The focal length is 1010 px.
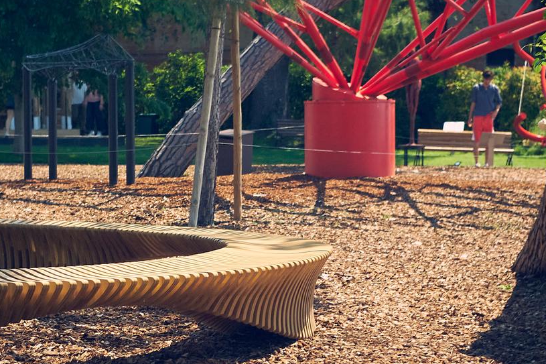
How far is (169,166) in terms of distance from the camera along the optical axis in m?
13.6

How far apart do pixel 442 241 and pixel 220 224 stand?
80.5 inches

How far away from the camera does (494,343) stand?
5647 millimetres

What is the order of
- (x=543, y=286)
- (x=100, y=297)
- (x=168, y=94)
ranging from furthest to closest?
(x=168, y=94), (x=543, y=286), (x=100, y=297)

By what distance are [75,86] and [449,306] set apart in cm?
2116

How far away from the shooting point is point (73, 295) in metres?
4.18

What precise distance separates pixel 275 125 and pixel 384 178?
8439mm

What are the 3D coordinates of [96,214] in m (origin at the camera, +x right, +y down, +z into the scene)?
(-1.75, 0.32, 9.87)

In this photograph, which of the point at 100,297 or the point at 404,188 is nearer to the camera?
the point at 100,297

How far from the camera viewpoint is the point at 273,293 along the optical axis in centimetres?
505

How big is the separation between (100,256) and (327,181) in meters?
6.89

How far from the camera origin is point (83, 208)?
10340 millimetres

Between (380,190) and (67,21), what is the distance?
9.65m

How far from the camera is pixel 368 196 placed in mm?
11666

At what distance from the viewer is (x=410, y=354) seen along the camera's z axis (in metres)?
5.31

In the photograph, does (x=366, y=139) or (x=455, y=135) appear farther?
(x=455, y=135)

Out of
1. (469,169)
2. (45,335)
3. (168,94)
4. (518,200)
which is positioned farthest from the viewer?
(168,94)

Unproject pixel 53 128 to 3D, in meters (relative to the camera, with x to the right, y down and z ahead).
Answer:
(-3.08, -0.76, 13.98)

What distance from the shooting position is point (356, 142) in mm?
13548

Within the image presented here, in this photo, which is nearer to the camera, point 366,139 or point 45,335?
point 45,335

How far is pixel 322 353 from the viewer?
5.22 metres

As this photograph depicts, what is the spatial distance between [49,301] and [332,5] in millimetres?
11817

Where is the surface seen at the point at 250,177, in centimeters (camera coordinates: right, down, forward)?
(-29, -6, 1335)
